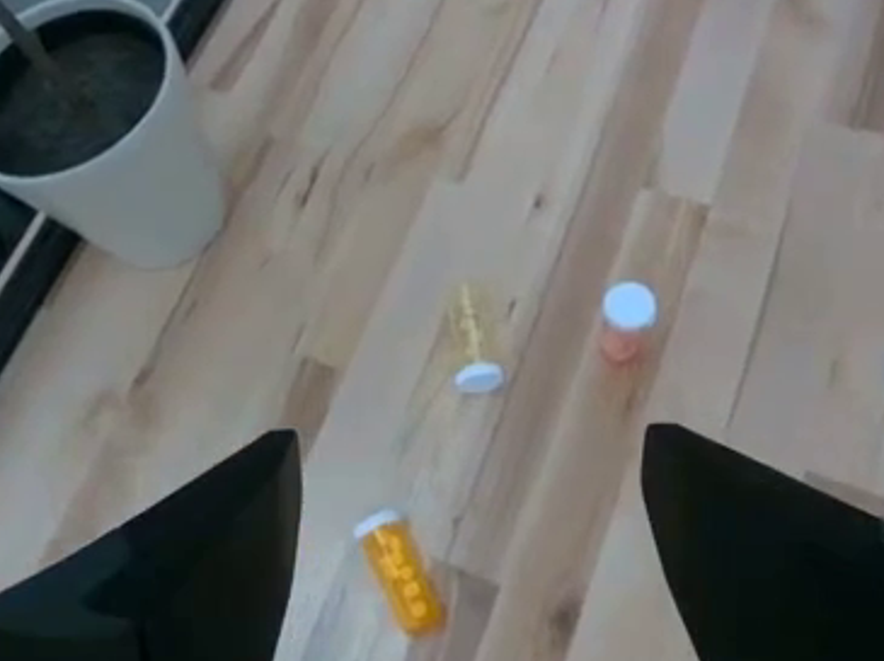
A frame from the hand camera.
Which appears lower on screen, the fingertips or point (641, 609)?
Point (641, 609) is lower in the picture.
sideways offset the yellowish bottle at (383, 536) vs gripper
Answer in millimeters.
It's 17 mm left.
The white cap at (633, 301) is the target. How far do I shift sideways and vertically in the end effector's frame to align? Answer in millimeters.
Shift 113 mm right and 73 mm down.
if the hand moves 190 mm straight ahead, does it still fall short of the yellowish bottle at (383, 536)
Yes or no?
yes
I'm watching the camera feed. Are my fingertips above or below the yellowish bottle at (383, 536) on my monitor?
In the 2D image, the fingertips are above the yellowish bottle at (383, 536).
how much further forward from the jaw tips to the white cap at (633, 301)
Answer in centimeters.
29.5 cm more.
